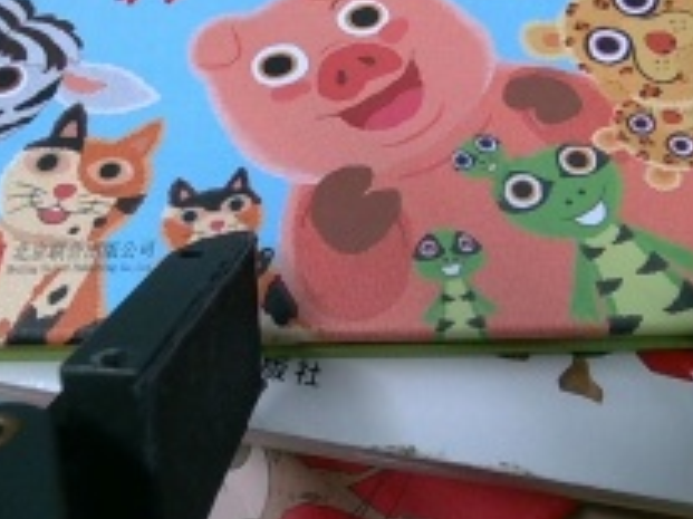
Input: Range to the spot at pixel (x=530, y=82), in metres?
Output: Approx. 0.110 m
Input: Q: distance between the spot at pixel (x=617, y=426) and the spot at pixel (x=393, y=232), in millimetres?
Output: Approx. 39 mm
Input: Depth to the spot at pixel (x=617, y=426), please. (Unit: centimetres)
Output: Approx. 9.4 cm
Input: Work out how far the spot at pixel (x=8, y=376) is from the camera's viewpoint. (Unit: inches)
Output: Approx. 4.0 in
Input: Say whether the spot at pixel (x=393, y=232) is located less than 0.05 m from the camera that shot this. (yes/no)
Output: No
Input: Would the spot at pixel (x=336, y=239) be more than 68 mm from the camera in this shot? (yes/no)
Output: Yes
